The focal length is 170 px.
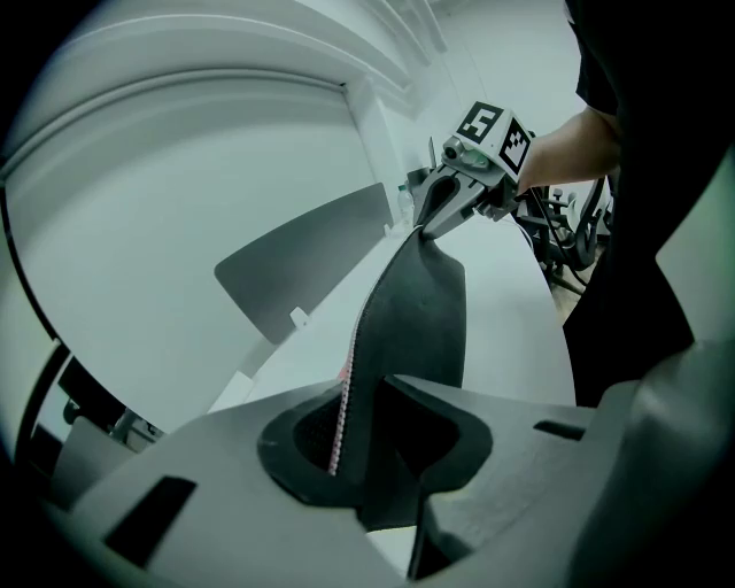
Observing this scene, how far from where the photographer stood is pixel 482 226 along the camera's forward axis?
63.3 cm

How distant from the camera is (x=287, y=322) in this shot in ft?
1.388

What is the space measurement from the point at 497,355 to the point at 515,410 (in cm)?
25.2

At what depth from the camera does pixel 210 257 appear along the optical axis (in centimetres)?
45.3

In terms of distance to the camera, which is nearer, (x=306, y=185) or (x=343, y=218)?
(x=343, y=218)

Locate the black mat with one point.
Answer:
[414, 310]

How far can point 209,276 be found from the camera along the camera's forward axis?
0.454 metres

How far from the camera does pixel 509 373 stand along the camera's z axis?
0.689 feet

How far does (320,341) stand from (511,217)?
932mm

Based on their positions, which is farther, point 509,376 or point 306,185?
point 306,185

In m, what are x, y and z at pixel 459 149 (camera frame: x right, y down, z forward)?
(0.115, -0.182, 0.169)

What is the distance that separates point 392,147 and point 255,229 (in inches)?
42.22

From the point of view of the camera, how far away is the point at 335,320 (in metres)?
0.443

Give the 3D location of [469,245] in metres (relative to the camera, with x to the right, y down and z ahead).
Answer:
(0.345, -0.164, 0.544)

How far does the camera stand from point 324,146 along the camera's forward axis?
0.787 m

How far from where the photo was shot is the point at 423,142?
159.7 cm

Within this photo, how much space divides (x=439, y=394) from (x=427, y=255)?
0.173 m
